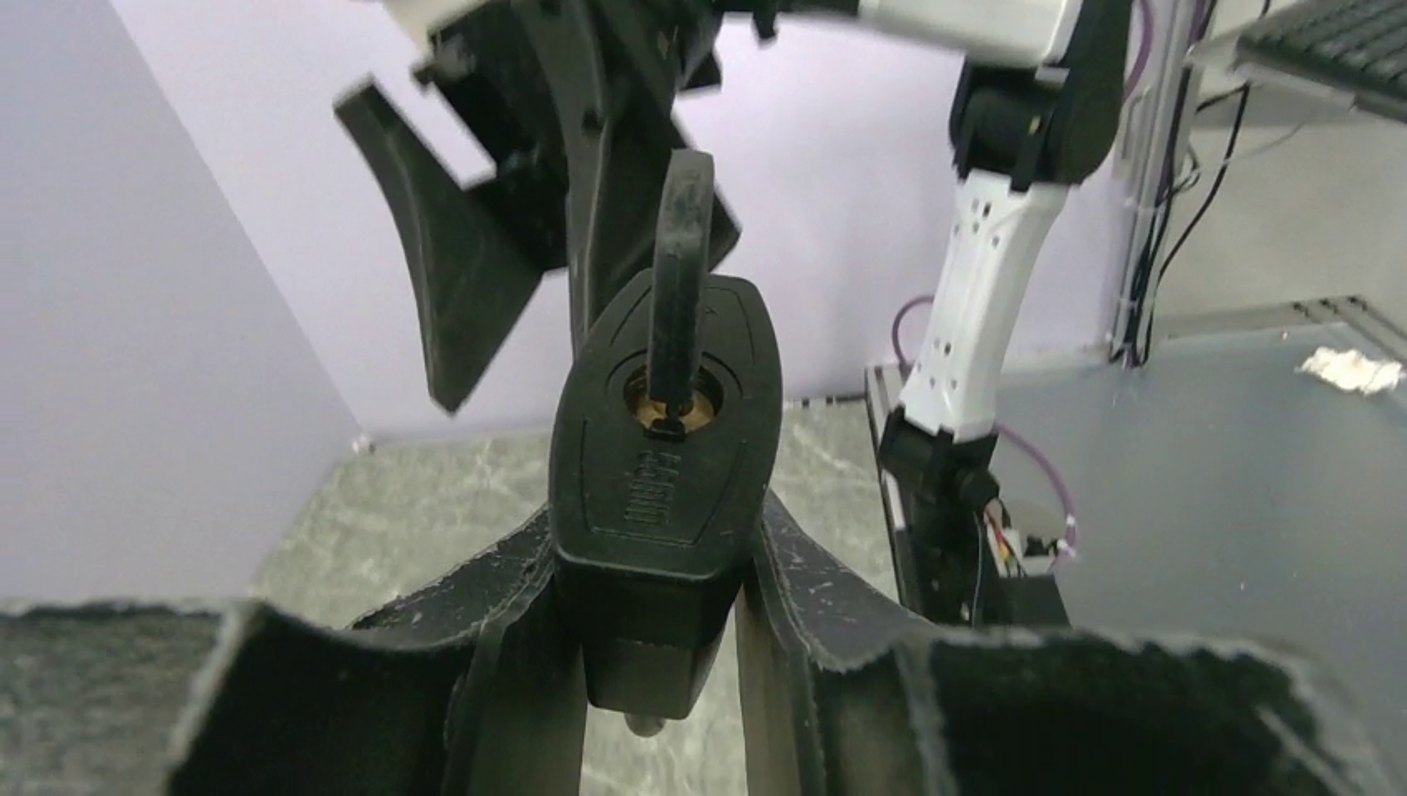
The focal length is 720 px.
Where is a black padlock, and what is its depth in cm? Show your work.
Position in the image: (661, 448)
Opposite edges: (558, 408), (774, 460)
Size in pixels = √((774 − 558)² + (460 − 408)²) = 222 px
Actual size ≈ 2.9 cm
Depth = focal length × actual size / size in pixels = 720 × 2.9 / 222 = 9.4 cm
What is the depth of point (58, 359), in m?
0.633
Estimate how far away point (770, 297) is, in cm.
85.0
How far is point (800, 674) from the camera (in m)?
0.051
